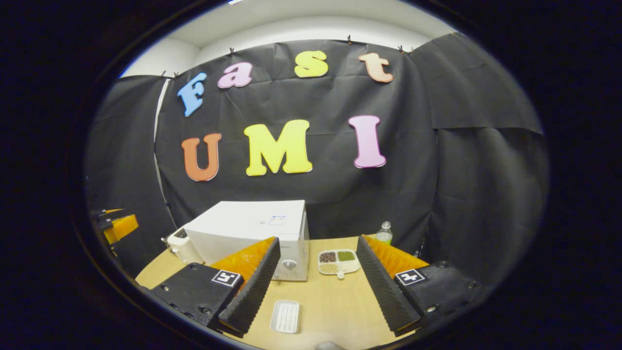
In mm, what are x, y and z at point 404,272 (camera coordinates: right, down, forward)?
(57, 67, 67)

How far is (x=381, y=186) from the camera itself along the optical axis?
0.755 meters

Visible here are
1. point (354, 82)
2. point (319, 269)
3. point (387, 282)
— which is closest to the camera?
point (387, 282)

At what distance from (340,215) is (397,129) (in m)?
0.608

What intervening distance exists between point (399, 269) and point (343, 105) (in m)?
0.816

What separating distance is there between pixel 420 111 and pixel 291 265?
3.381ft

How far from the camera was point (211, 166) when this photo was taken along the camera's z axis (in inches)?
30.26

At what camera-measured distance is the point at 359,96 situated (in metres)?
0.697

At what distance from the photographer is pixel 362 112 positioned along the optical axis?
71.1 centimetres

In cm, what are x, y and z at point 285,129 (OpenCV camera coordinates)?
(-14.2, -28.9, 76.1)

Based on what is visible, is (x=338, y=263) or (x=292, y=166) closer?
(x=338, y=263)

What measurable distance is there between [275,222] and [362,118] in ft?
2.210

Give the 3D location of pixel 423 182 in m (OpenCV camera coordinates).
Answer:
(0.622, 0.021, 0.709)

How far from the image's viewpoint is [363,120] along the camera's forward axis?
71.1 cm

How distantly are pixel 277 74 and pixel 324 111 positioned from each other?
0.402 m

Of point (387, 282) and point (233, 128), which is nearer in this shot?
point (387, 282)

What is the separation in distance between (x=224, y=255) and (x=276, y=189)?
485 millimetres

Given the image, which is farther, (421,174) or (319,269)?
(421,174)

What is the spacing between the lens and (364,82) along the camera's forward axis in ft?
2.216

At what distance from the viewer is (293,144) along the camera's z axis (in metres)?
0.775

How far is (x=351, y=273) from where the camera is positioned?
451 millimetres

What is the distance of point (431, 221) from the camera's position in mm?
713

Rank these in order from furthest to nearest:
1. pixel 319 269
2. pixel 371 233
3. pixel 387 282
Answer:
pixel 371 233
pixel 319 269
pixel 387 282
